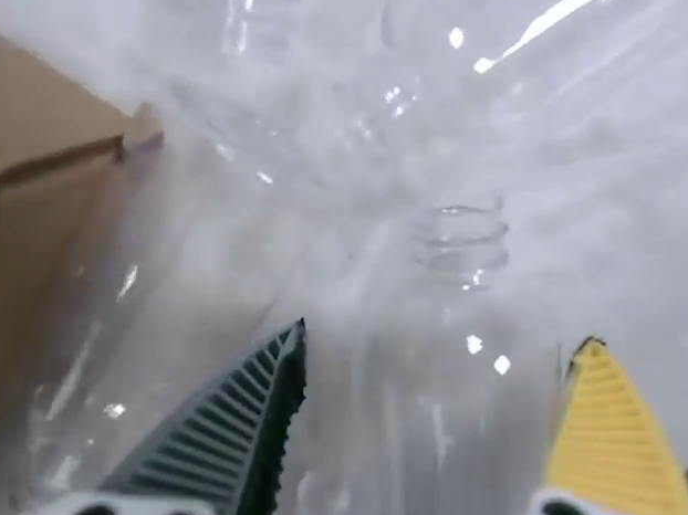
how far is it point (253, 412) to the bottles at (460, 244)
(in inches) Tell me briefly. That's roughly 2.4 inches.
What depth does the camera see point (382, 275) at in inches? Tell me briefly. The camera is 5.0 inches from point (382, 275).
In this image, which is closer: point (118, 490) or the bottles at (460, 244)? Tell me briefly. Should be point (118, 490).
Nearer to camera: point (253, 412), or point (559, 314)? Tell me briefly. Should be point (253, 412).
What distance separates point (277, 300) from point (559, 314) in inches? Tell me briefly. About 2.9 inches.
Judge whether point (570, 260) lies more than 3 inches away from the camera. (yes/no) yes
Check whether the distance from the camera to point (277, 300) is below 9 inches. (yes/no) yes
